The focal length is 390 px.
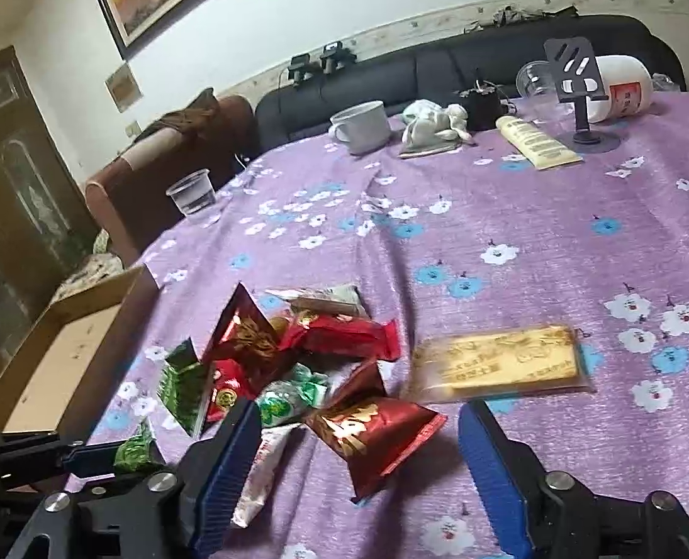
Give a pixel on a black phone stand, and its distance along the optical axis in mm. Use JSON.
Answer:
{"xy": [584, 92], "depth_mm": 326}

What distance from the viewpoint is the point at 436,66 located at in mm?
1304

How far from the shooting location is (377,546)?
0.130 metres

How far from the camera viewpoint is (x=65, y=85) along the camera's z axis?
218.7 cm

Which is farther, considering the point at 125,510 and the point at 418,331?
the point at 418,331

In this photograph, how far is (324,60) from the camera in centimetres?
154.4

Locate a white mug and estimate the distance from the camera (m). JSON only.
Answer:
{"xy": [360, 126], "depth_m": 0.540}

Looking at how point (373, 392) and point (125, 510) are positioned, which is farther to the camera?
point (373, 392)

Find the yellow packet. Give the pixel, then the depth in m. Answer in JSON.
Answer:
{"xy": [502, 363], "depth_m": 0.174}

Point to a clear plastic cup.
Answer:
[192, 192]

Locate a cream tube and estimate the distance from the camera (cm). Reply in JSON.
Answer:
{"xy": [537, 142], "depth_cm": 35.2}

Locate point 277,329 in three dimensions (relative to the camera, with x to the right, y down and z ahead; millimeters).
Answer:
(-41, 31, 236)

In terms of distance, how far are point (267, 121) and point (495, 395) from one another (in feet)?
5.811

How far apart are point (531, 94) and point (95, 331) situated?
614mm

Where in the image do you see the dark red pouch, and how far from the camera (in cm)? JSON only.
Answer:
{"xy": [376, 432], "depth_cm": 15.0}

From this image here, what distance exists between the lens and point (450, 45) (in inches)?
50.77

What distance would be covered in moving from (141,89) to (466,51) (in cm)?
201.9

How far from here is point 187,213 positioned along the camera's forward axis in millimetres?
563

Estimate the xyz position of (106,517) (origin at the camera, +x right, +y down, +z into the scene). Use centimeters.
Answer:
(-5.3, 5.1, 6.1)

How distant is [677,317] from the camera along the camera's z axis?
0.487 ft

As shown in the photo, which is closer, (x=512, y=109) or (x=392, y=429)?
(x=392, y=429)

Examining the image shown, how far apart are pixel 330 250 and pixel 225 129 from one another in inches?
61.37

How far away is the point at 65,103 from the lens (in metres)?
2.301
